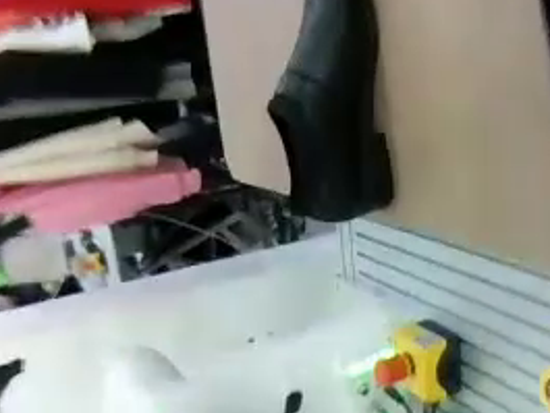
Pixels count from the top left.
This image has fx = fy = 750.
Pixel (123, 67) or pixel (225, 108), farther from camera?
pixel (123, 67)
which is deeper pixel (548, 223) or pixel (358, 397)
pixel (358, 397)
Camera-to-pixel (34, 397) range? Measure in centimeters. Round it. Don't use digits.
one hundred ninety-three centimetres
